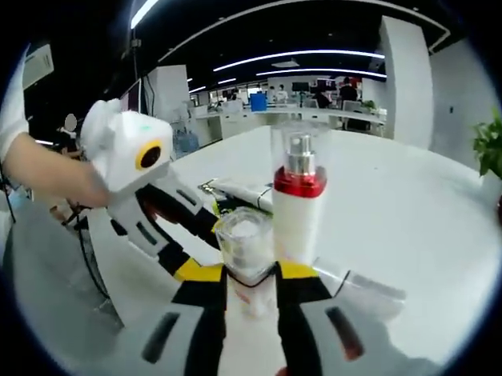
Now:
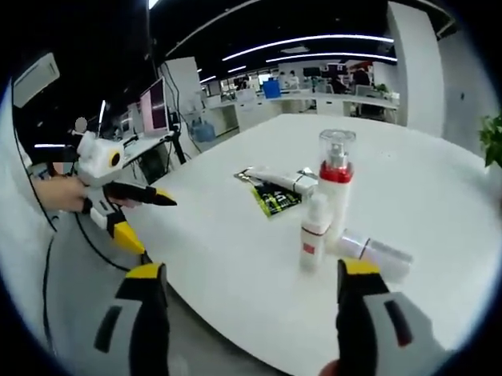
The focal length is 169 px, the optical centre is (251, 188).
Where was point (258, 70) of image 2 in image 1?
[248, 83]
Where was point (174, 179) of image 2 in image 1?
hidden
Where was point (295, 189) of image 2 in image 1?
[260, 204]
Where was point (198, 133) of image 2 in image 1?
[181, 143]
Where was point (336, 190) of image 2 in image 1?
[300, 206]
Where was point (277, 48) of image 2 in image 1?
[268, 61]
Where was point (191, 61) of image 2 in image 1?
[182, 69]
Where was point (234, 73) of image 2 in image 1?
[224, 85]
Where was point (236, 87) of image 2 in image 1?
[225, 99]
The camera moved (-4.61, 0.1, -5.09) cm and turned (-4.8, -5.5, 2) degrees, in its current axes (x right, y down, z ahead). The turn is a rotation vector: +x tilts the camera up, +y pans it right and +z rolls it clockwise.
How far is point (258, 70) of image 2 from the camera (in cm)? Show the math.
Same point in image 1: (248, 83)
Lens distortion: too large to triangulate
Depth ≈ 467.3 cm
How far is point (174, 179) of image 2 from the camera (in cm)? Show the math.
Same point in image 1: hidden, so can't triangulate
Depth ≈ 53.1 cm
